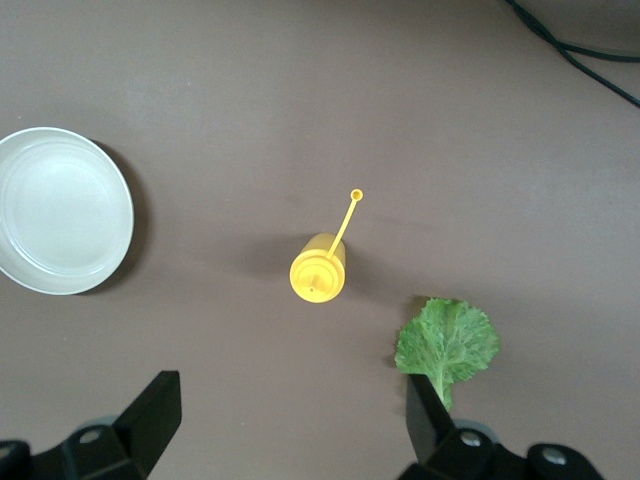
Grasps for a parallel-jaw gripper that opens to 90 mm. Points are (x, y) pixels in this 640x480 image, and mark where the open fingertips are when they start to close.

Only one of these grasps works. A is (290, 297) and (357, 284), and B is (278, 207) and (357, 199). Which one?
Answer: A

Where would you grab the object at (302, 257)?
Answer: [[320, 236], [331, 302]]

